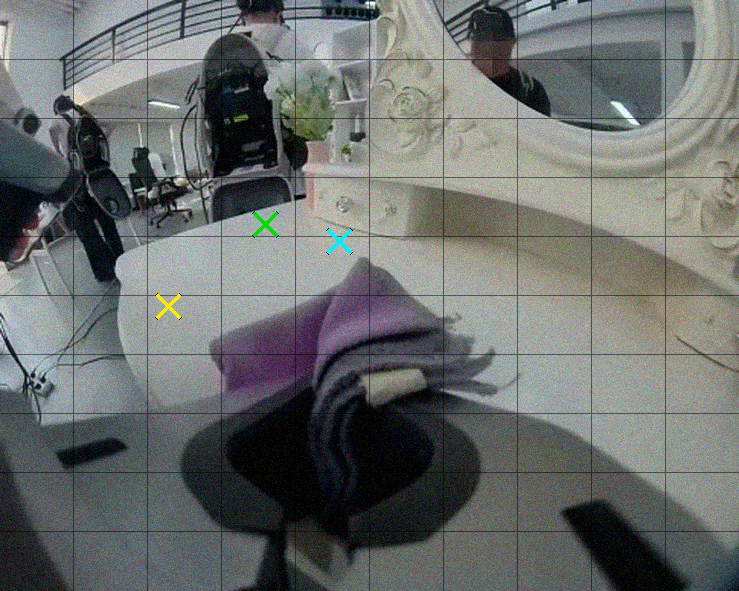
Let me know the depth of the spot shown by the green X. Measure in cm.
33.9 cm
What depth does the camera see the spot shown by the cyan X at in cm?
29.8 cm
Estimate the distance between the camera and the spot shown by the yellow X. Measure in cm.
16.3 cm
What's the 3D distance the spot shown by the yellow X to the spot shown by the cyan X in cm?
21.4 cm
